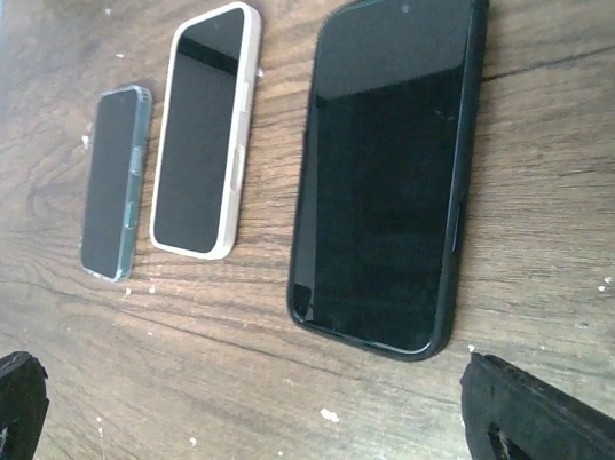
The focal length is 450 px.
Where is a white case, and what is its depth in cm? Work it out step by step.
Pixel: (206, 131)
Edges: (189, 255), (221, 7)
Size in pixels = √((221 − 189)² + (255 − 7)²) = 250 px
True size ≈ 15.1 cm
Depth = focal length × true size / size in pixels = 450 × 15.1 / 250 = 27.2 cm
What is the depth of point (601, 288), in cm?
13.9
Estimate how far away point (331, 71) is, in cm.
20.7
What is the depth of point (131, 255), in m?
0.336
